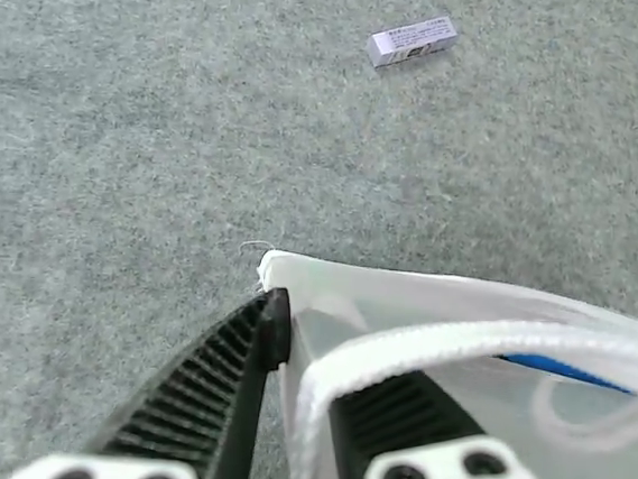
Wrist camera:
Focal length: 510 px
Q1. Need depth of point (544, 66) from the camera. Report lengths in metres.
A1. I'd estimate 0.315 m.

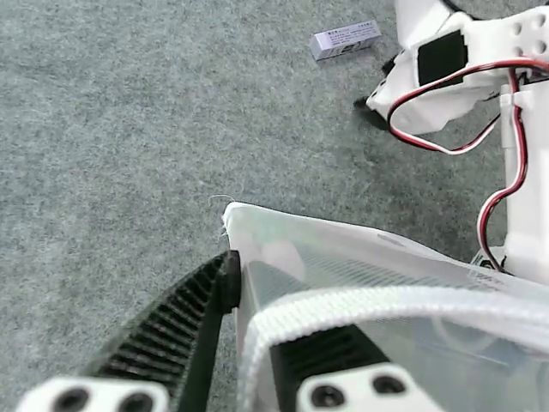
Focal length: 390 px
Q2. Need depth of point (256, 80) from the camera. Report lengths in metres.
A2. I'd estimate 0.276 m.

